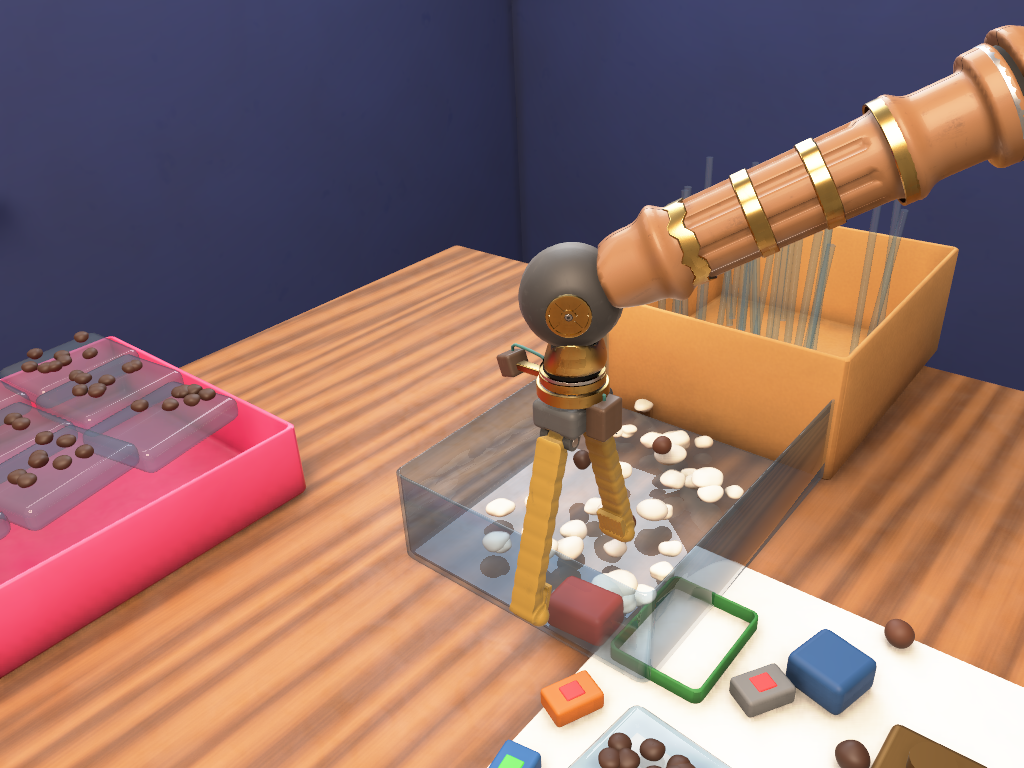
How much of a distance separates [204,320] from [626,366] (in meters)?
1.337

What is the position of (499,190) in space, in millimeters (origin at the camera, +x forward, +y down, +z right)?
(3018, -674, -44)

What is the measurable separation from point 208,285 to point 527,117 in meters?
1.280

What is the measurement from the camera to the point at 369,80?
2.444 meters

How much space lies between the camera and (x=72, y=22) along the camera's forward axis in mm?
1803

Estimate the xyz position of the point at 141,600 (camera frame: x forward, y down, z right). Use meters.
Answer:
(1.056, 0.264, -0.452)

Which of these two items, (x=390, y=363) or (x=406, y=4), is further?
(x=406, y=4)

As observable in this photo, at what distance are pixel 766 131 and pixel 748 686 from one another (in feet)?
6.319

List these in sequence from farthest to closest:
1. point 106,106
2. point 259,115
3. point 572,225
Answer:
point 572,225, point 259,115, point 106,106

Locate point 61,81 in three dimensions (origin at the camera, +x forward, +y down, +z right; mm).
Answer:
(1819, -635, -946)

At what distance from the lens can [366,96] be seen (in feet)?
8.045

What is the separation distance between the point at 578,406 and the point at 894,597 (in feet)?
1.598

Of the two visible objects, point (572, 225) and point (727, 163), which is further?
point (572, 225)

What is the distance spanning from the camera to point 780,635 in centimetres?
94.8

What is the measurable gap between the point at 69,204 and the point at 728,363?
4.896ft

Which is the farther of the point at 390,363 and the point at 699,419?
the point at 390,363

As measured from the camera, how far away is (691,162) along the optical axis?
8.598ft

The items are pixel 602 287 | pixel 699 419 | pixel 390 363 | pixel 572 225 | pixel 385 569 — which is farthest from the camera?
pixel 572 225

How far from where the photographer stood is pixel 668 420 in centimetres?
133.7

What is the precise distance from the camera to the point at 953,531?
109.6 cm

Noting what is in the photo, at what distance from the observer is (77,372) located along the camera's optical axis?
1229 mm

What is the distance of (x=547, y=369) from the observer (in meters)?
0.792

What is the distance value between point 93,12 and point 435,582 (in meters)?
1.508
